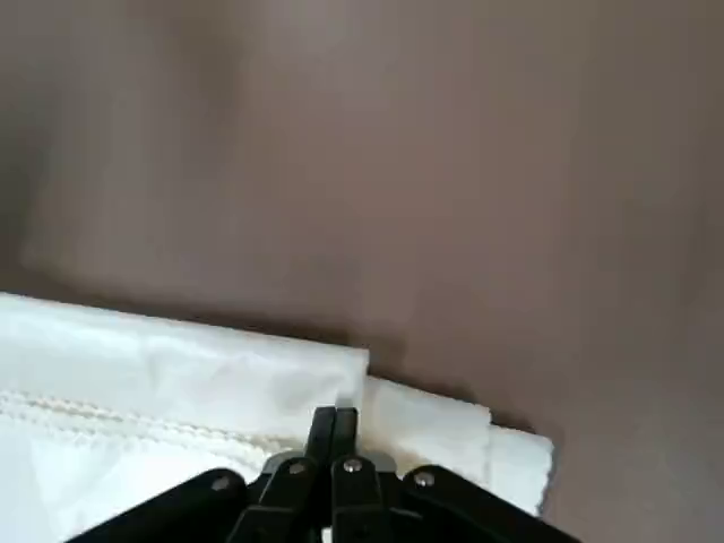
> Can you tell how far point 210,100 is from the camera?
Roughly 7.8 inches.
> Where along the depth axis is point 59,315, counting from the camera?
Roughly 6.8 inches.
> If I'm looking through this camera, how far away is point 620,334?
Roughly 6.7 inches.
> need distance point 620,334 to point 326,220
Roughly 5.0 inches.
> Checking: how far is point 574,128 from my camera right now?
Roughly 7.0 inches.
